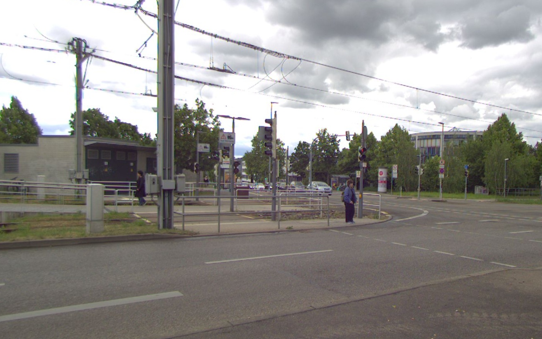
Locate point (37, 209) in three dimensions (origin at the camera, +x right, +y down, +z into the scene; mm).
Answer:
(-8230, 1363, 14797)

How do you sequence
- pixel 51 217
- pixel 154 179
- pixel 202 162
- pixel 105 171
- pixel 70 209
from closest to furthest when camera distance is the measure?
pixel 154 179, pixel 51 217, pixel 70 209, pixel 105 171, pixel 202 162

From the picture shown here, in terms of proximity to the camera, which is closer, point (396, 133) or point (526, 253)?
point (526, 253)

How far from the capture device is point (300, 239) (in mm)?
9978

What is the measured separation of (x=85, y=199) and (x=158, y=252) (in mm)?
3481

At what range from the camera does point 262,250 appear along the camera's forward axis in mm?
8362

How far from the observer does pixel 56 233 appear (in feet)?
30.5

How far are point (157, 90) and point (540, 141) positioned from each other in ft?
245

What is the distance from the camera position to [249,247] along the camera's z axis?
8735 millimetres

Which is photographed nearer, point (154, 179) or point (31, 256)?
point (31, 256)

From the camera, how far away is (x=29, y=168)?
2885cm

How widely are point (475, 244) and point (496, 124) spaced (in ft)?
213

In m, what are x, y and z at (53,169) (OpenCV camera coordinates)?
(-14.53, -0.01, 28.15)

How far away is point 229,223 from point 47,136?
20742mm

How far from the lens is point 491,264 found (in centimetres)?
707

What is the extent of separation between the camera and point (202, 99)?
33.9m

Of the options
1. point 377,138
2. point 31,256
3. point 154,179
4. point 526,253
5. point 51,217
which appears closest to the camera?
point 31,256

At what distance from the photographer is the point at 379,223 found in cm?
1376

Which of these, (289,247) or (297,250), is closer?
(297,250)

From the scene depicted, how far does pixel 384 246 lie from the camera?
29.5ft

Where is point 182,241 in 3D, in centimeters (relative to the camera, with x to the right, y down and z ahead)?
(-203, 161, 950)

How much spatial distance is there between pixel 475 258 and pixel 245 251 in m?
4.59

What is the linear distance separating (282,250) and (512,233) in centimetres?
781
